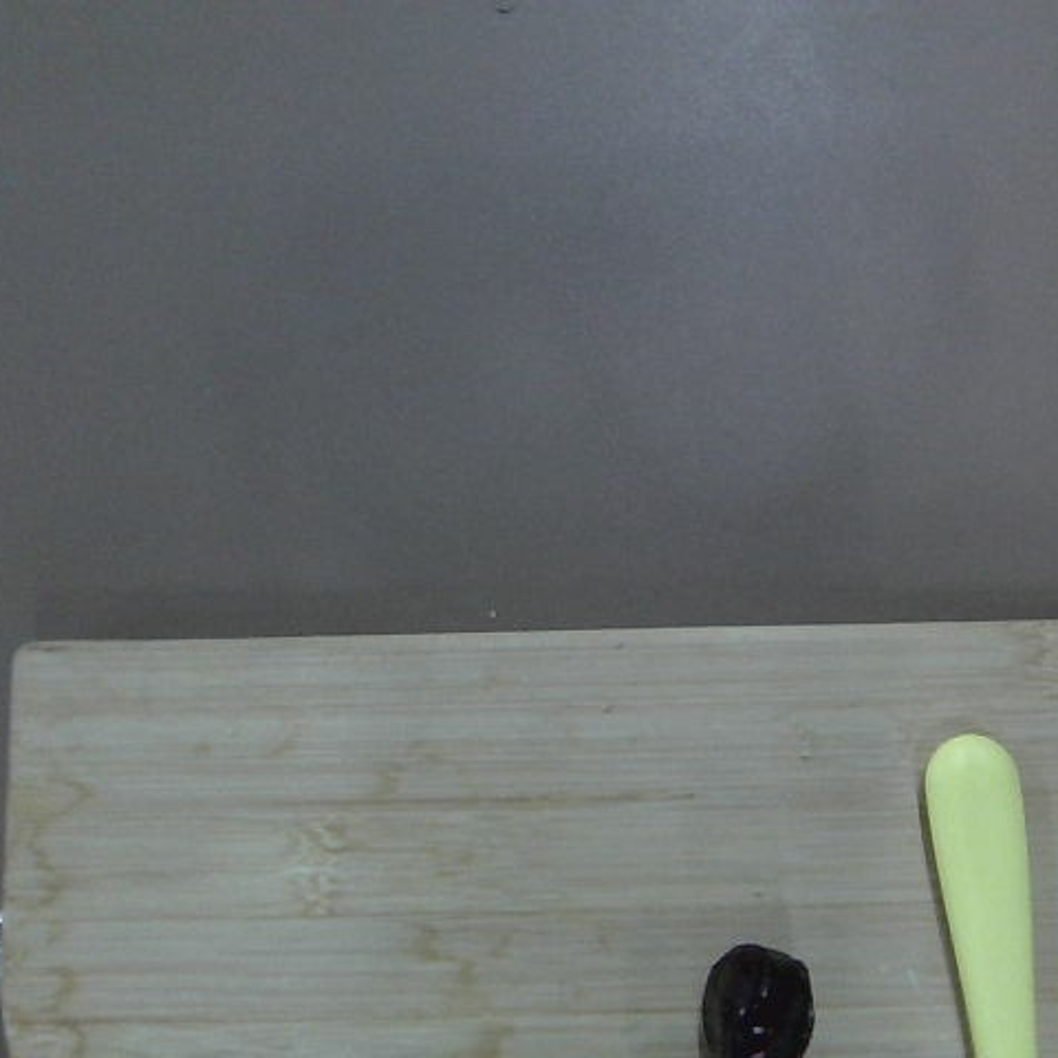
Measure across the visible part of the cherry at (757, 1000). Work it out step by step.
Real size ≈ 2.4 cm
Edges: (702, 1000), (812, 1000)
Size in the image = 812 - 702 = 110 px
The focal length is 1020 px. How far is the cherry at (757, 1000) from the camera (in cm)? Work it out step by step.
Depth = focal length × real size / size in the image = 1020 × 2.4 / 110 = 22.3 cm
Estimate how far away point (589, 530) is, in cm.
26.2
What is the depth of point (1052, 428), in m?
0.27
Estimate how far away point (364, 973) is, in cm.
23.3
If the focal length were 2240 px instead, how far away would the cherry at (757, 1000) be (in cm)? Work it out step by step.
Depth = focal length × real size / size in the image = 2240 × 2.4 / 110 = 48.9 cm
